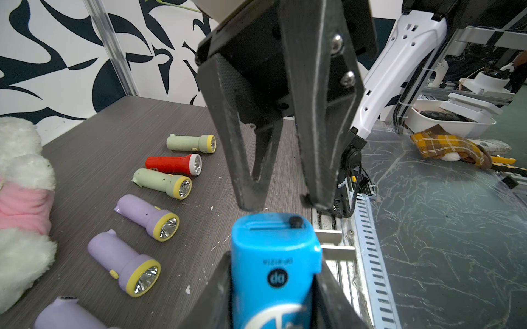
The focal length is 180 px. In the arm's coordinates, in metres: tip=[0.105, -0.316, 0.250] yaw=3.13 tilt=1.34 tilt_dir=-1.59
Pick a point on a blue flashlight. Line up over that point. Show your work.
Blue flashlight: pixel (274, 256)
Where the gripper would land: (268, 262)
Gap right in the picture ≈ 0.001 m
Gap up in the picture ≈ -0.010 m (measured in the arm's xy plane; from this camera angle, the point appears above the landing spot)
Picture right, in the arm's axes = (cos(yaw), sin(yaw)) = (cos(3.13), sin(3.13)) = (-1.000, 0.012)
Picture up, in the arm's axes = (-sin(yaw), cos(yaw)) = (-0.012, -1.000)
Move = gap right × picture right + gap up × picture up = 0.001 × (-1.000, 0.012) + (-0.010) × (-0.012, -1.000) = (-0.001, 0.010) m
Target = tip + move = (0.105, -0.316) + (-0.001, 0.010) = (0.104, -0.306) m
Length of the move = √((-0.001)² + 0.010²) = 0.010 m
Already lined up (within 0.02 m)? 0.010 < 0.02, so yes
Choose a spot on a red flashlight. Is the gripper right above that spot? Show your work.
Red flashlight: pixel (174, 164)
Where the gripper would land: (268, 262)
Gap right in the picture ≈ -0.204 m
Gap up in the picture ≈ 0.269 m
Picture right, in the arm's axes = (cos(yaw), sin(yaw)) = (cos(3.13), sin(3.13)) = (-1.000, 0.012)
Picture up, in the arm's axes = (-sin(yaw), cos(yaw)) = (-0.012, -1.000)
Move = gap right × picture right + gap up × picture up = -0.204 × (-1.000, 0.012) + 0.269 × (-0.012, -1.000) = (0.201, -0.271) m
Target = tip + move = (0.105, -0.316) + (0.201, -0.271) = (0.306, -0.587) m
Length of the move = √(0.201² + (-0.271)²) = 0.337 m
Lined up (within 0.02 m)? 0.337 ≥ 0.02, so no
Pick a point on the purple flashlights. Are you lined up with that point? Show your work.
Purple flashlights: pixel (148, 217)
Where the gripper would land: (268, 262)
Gap right in the picture ≈ -0.202 m
Gap up in the picture ≈ 0.144 m
Picture right, in the arm's axes = (cos(yaw), sin(yaw)) = (cos(3.13), sin(3.13)) = (-1.000, 0.012)
Picture up, in the arm's axes = (-sin(yaw), cos(yaw)) = (-0.012, -1.000)
Move = gap right × picture right + gap up × picture up = -0.202 × (-1.000, 0.012) + 0.144 × (-0.012, -1.000) = (0.200, -0.146) m
Target = tip + move = (0.105, -0.316) + (0.200, -0.146) = (0.305, -0.462) m
Length of the move = √(0.200² + (-0.146)²) = 0.248 m
Lined up (within 0.02 m)? 0.248 ≥ 0.02, so no
